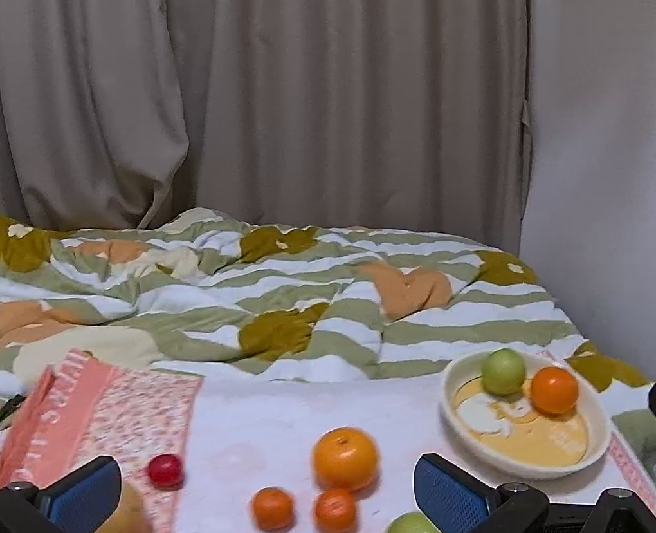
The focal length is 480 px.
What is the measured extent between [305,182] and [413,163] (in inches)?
14.46

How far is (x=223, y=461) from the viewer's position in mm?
412

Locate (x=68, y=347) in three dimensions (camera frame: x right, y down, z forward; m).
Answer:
(-0.483, 0.140, 0.797)

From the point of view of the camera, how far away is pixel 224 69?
1.354 metres

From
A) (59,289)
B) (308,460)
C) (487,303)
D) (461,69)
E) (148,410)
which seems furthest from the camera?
(461,69)

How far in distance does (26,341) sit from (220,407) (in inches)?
22.95

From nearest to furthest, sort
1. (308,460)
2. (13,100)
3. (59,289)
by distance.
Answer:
1. (308,460)
2. (59,289)
3. (13,100)

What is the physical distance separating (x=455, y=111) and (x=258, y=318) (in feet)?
3.374

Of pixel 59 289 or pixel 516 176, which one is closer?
pixel 59 289

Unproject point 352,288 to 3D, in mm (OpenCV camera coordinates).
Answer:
(52, 46, 1046)

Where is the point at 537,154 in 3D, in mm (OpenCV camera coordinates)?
(677, -379, 1424)

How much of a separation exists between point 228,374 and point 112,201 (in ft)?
2.873

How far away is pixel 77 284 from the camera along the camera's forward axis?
1010 millimetres

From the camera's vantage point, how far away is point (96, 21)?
1158 millimetres

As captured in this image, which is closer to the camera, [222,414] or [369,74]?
[222,414]

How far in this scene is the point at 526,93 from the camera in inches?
56.61

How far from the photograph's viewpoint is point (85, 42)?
1185mm

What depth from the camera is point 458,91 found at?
150.1 cm

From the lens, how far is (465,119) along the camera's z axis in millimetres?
1540

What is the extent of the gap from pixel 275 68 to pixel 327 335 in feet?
3.092

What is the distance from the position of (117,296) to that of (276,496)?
2.665 feet

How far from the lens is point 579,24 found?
1.102 m

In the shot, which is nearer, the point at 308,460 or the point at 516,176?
the point at 308,460
